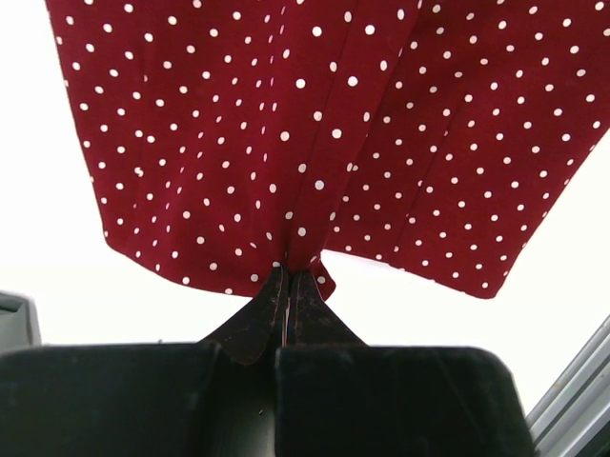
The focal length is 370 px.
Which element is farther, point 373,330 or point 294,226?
point 373,330

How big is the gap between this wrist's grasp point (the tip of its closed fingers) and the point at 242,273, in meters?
0.053

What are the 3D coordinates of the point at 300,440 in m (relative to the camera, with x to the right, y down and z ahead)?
(-0.001, 0.016, 0.027)

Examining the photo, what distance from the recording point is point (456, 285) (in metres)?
0.203

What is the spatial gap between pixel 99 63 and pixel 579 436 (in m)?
0.407

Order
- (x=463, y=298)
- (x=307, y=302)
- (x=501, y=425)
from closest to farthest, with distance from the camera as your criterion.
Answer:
1. (x=501, y=425)
2. (x=307, y=302)
3. (x=463, y=298)

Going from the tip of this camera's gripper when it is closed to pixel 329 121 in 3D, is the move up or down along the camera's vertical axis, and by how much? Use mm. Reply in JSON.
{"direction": "up", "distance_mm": 54}

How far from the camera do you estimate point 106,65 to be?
0.166 metres

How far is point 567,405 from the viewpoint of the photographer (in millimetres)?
267

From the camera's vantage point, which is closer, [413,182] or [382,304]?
[413,182]

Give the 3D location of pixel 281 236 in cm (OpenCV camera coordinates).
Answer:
(-1.1, 0.3, 14.2)

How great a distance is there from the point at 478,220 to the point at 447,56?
0.266 feet

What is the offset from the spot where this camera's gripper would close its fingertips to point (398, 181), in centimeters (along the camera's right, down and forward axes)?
(5.1, -4.1, 4.0)

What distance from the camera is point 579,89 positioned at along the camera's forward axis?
0.162 metres

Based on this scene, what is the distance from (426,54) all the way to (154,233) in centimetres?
16.1

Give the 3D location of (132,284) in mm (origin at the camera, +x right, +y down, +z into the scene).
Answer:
(-117, 37, 240)

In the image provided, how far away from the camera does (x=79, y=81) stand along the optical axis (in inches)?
6.65

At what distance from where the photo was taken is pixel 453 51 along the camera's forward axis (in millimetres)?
163

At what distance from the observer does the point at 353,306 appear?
0.769ft

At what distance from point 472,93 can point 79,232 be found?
23.6 centimetres

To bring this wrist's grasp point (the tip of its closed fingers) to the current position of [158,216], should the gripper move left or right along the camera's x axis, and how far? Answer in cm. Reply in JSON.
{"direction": "left", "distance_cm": 7.5}

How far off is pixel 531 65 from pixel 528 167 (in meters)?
0.046

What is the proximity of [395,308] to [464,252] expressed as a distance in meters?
0.061

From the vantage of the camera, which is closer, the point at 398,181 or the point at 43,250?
the point at 398,181

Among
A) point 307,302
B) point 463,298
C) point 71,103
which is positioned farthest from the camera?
point 463,298

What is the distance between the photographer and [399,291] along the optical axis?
22.8 centimetres

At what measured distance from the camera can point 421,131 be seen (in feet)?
0.584
